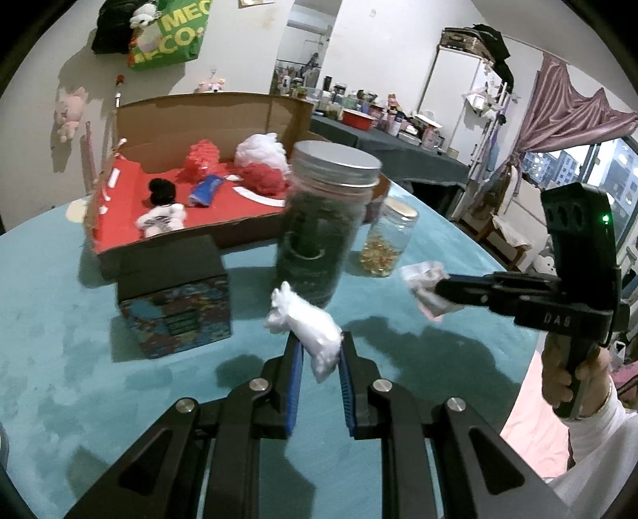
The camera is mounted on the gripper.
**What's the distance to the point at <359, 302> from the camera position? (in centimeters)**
23

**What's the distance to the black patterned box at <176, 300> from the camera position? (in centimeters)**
12

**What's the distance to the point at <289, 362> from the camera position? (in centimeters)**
10

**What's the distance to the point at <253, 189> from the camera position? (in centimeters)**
33

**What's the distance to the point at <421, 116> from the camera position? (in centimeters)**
147

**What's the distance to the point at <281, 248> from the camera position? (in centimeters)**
18

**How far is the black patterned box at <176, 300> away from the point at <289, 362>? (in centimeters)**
7

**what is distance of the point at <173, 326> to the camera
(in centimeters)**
13

